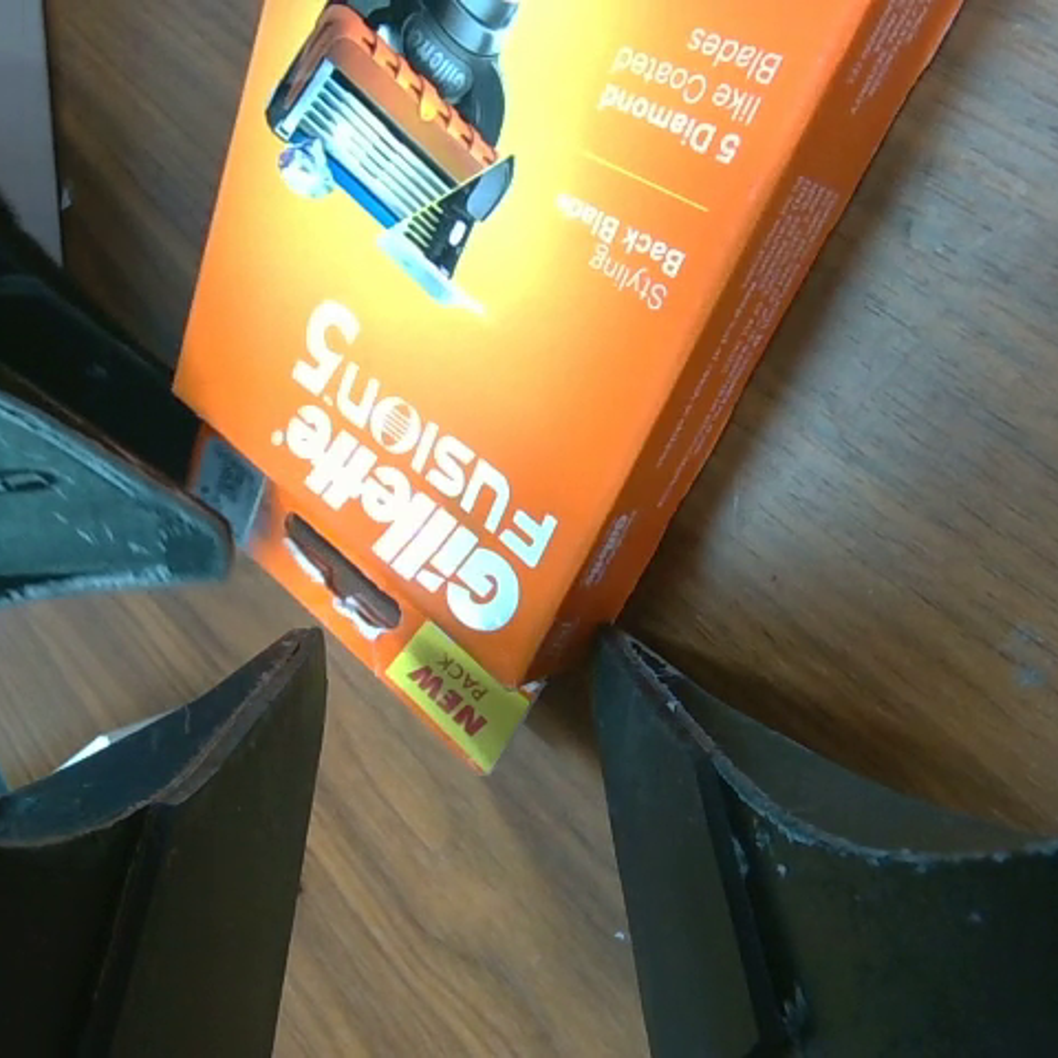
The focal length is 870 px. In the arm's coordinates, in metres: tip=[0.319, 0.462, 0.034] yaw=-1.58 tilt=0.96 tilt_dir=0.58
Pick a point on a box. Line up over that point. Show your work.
Box: at (514, 243)
Spot straight below the gripper: (456, 647)
Offset right in the picture ≈ 0.019 m
Offset up in the picture ≈ 0.063 m
Picture right, in the arm's axes = (cos(yaw), sin(yaw)) = (cos(-1.58), sin(-1.58)) = (-0.009, -1.000)
Picture up, in the arm's axes = (-sin(yaw), cos(yaw)) = (1.000, -0.009)
Move = offset right × picture right + offset up × picture up = 0.019 × (-0.009, -1.000) + 0.063 × (1.000, -0.009) = (0.063, -0.020) m
Target = tip + move = (0.319, 0.462) + (0.063, -0.020) = (0.382, 0.442) m
Length of the move = √(0.063² + (-0.020)²) = 0.066 m
Lined up already (within 0.02 m)? 0.066 ≥ 0.02, so no
